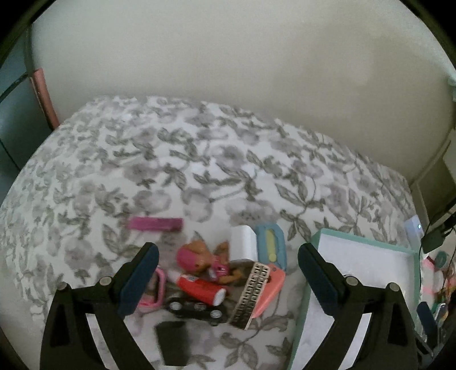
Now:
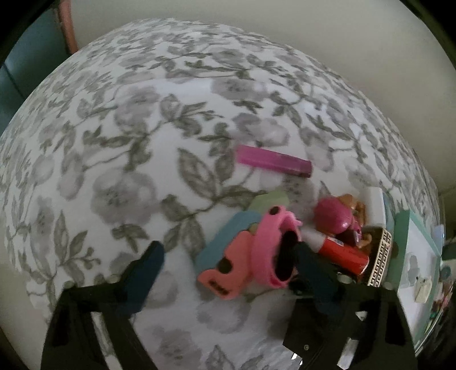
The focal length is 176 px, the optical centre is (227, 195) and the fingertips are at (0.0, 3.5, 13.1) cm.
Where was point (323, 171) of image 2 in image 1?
[198, 222]
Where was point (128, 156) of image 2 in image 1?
[80, 230]
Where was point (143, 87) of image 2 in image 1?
[86, 181]
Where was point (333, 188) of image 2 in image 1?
[207, 234]
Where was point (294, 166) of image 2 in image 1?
[166, 225]
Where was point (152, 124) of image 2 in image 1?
[91, 209]
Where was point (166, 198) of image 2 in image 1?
[97, 254]
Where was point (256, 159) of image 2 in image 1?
[140, 226]
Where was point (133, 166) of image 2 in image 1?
[82, 236]
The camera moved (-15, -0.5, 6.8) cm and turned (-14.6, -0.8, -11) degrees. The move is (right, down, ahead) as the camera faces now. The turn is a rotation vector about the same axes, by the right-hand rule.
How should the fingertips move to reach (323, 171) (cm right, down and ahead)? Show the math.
Same point in image 1: (198, 222)
Lens distortion: too large to triangulate
Depth ≈ 18.1 cm
Right of the camera ≈ 11.2 cm
Down from the camera ≈ -2.9 cm
Offset = (right, down, depth) - fingertips = (11.2, -2.9, 18.1) - (0.0, 3.5, 13.1) = (11.2, -6.4, 5.0) cm
Would closing now pinch that exact spot? no
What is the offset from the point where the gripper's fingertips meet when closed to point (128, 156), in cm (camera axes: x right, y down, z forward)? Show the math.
Same point in image 1: (80, 230)
Lens distortion: too large to triangulate
Depth ≈ 15.5 cm
Right of the camera ≈ -10.0 cm
Down from the camera ≈ -4.0 cm
Offset = (right, down, depth) - fingertips = (-10.0, -4.0, 15.5) - (0.0, 3.5, 13.1) = (-10.0, -7.5, 2.4) cm
Would closing now pinch that exact spot? no
